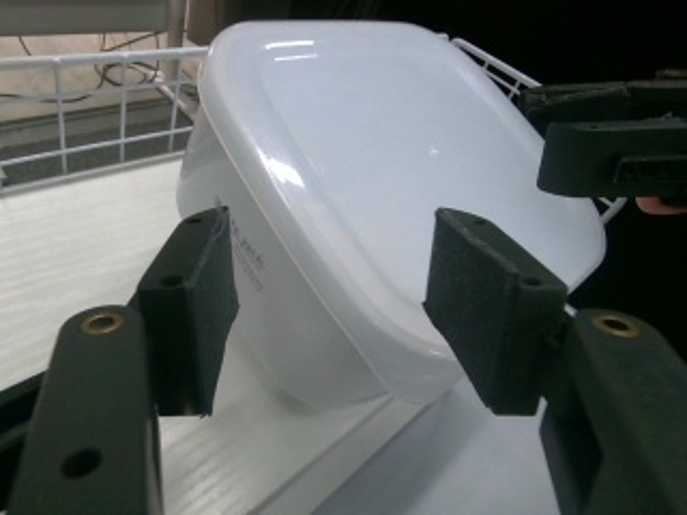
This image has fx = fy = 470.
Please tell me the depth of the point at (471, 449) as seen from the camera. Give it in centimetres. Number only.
40.3
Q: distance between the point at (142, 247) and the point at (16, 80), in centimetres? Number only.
185.2
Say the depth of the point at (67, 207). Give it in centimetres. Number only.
17.5
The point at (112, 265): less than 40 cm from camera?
Yes
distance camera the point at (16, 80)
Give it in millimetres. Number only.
1540
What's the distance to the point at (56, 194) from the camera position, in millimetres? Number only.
178
